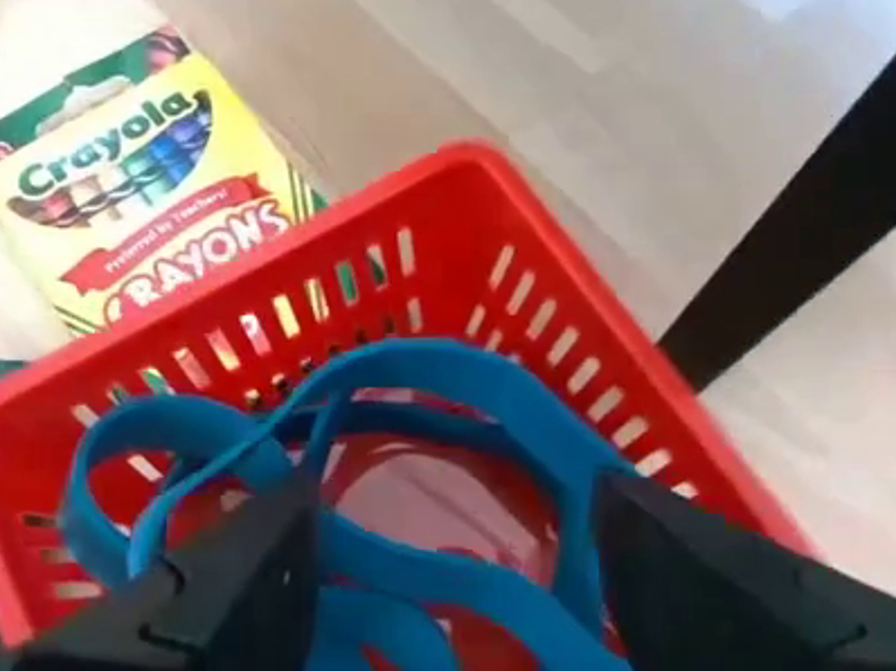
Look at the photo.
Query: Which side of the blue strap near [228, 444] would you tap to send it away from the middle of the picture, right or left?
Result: Right.
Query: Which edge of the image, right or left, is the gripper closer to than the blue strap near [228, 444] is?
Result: Right.
